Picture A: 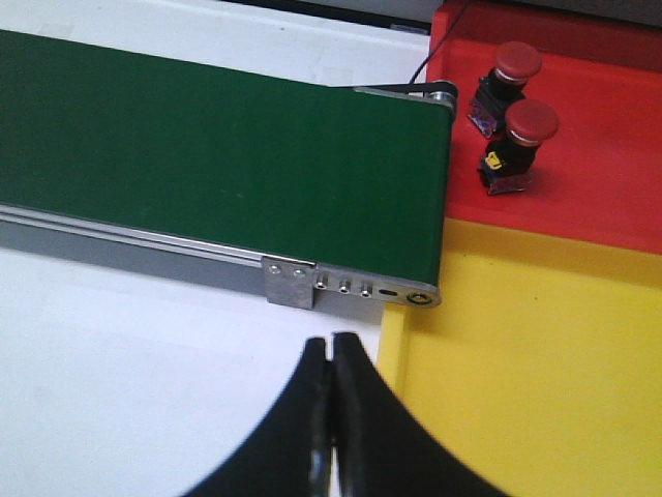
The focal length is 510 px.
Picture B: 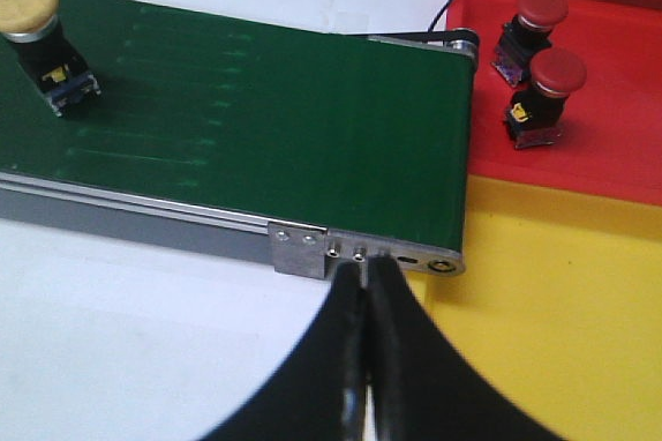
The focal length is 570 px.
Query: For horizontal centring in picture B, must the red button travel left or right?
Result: left
